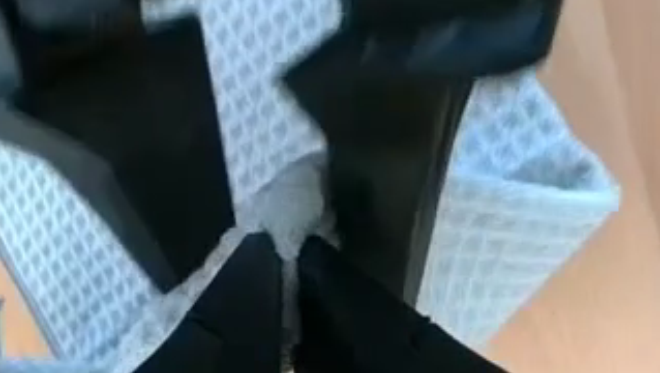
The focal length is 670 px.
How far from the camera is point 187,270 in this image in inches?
5.52

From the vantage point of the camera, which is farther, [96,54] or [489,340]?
[489,340]

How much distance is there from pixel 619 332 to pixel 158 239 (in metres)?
0.143

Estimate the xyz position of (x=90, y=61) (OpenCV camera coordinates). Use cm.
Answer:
(-4.5, -2.4, 12.1)

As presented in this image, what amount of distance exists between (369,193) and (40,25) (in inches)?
2.54

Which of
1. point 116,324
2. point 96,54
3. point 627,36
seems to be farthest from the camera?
point 116,324

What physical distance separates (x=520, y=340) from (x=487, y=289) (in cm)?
3.5

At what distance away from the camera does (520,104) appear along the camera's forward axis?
205mm

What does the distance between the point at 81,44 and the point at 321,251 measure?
61 mm

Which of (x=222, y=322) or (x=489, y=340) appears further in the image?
(x=489, y=340)

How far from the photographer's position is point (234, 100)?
0.744ft

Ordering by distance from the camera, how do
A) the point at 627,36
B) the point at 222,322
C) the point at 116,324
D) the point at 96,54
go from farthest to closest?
the point at 116,324, the point at 627,36, the point at 96,54, the point at 222,322

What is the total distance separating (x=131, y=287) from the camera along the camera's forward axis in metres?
0.248

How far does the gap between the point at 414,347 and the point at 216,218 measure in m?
0.085

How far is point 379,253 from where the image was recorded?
4.65 inches

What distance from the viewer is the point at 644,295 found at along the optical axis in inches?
8.09

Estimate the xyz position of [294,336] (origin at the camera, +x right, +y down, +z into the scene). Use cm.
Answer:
(-0.5, 2.1, 9.4)

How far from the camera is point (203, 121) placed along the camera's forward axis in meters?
0.149

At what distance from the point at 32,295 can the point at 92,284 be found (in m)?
0.030

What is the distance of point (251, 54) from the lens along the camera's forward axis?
22.3cm

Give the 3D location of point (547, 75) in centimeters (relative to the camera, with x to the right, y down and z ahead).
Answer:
(6.2, -3.2, 20.4)

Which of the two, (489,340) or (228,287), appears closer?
(228,287)

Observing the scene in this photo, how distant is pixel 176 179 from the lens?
0.140 m
